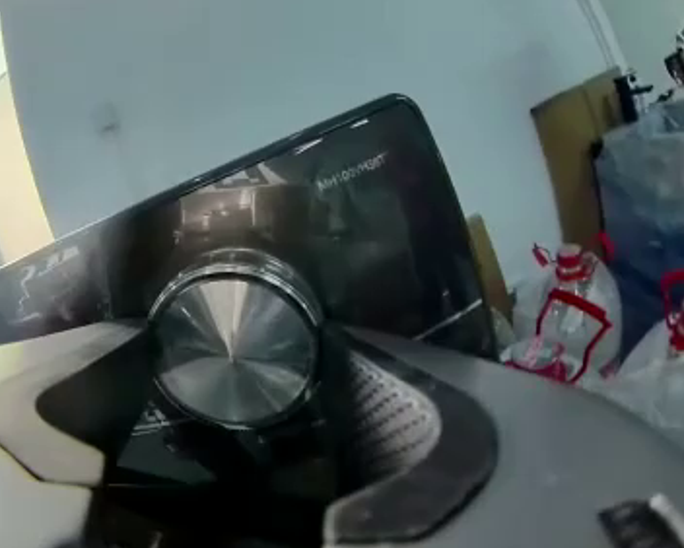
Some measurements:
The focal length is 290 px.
<question>So how far away from us is the point at (300, 35) in this picture in centimeters? Number only.</question>
<answer>70.0</answer>
<question>From where this photo was taken, how far away is the point at (360, 148) in centimeters? Number only.</question>
<answer>11.2</answer>
<question>What's the distance to the point at (32, 195) from the camera position in centimeters? Number only.</question>
<answer>90.6</answer>
<question>The point at (70, 205) and the point at (294, 142): which one is nearer to the camera?</question>
<answer>point at (294, 142)</answer>
<question>Guess how far the point at (438, 49) is from the lens. Answer in centimeters. Number only.</question>
<answer>80.7</answer>
<question>Distance of the point at (300, 35) relative to the point at (32, 195) in centimeters? Number only.</question>
<answer>152.0</answer>
